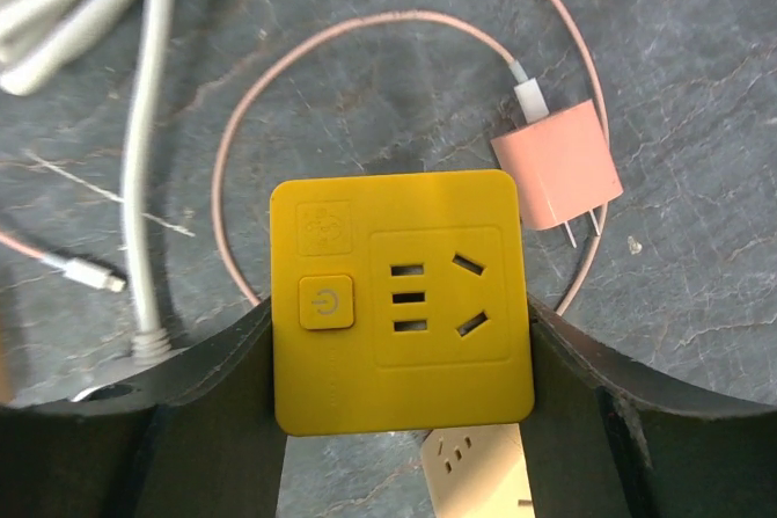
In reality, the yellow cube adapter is 5.9 centimeters wide.
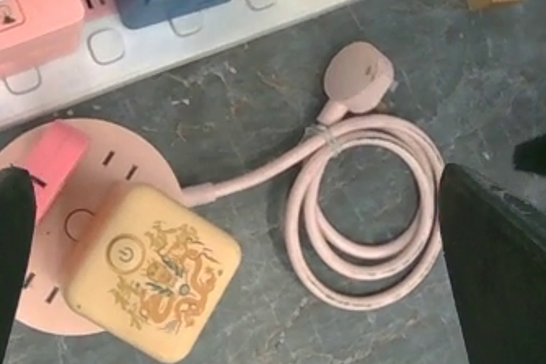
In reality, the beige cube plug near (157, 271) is 5.9 centimeters wide.
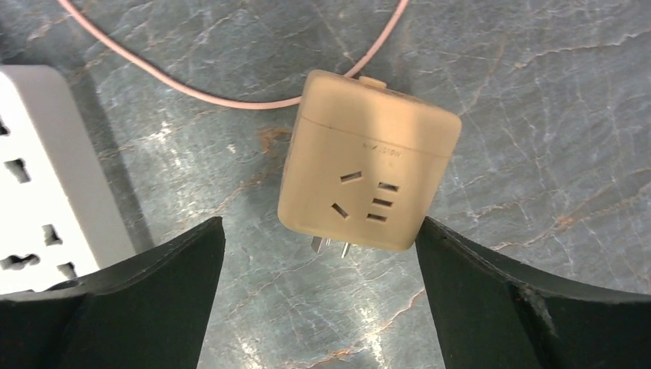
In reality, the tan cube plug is 5.8 centimeters wide.
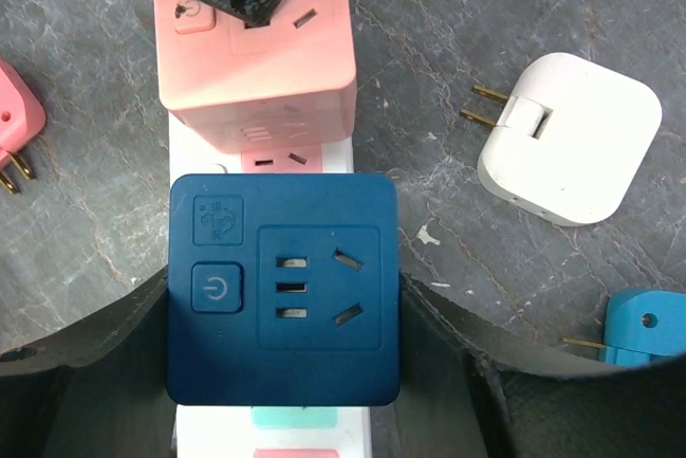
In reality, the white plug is 5.7 centimeters wide.
